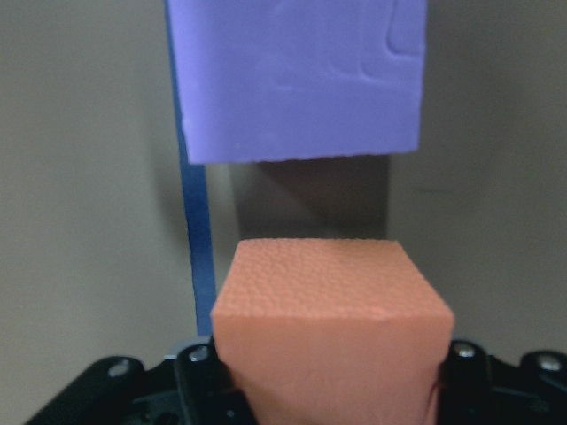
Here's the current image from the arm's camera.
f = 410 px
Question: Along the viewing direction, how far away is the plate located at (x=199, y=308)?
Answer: Not visible

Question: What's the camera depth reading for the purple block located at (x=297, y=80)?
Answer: 0.096 m

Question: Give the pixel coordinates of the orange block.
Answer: (x=332, y=318)

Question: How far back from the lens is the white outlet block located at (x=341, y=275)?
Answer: No white outlet block visible

